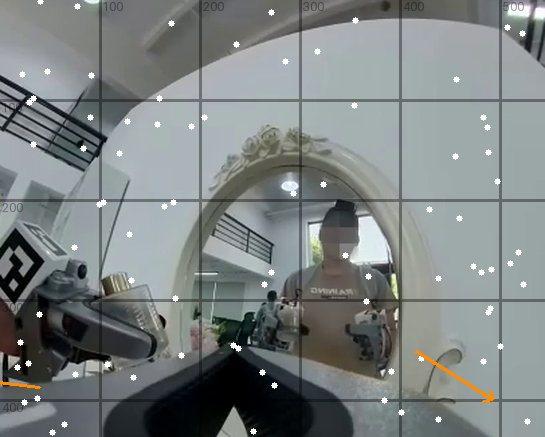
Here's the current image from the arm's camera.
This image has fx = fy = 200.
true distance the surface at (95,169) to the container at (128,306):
1.172 metres
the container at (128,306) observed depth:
0.154 metres
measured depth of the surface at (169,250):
0.529 metres
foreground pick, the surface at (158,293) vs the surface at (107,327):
the surface at (107,327)
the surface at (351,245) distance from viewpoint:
0.330 metres
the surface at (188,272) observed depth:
0.460 metres
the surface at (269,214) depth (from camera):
0.439 metres
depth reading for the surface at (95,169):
0.881 metres
